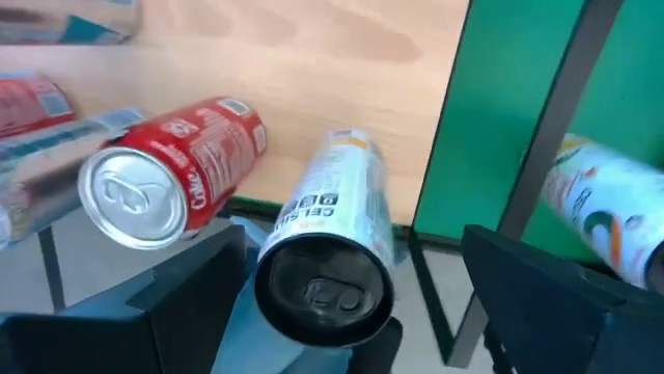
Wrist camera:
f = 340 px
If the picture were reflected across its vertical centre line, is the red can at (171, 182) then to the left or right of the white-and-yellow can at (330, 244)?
right
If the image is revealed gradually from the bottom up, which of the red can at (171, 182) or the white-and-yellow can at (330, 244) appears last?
the red can
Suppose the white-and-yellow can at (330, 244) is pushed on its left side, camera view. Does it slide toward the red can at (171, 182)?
no
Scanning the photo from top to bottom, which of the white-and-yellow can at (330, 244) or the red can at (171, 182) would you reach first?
the red can
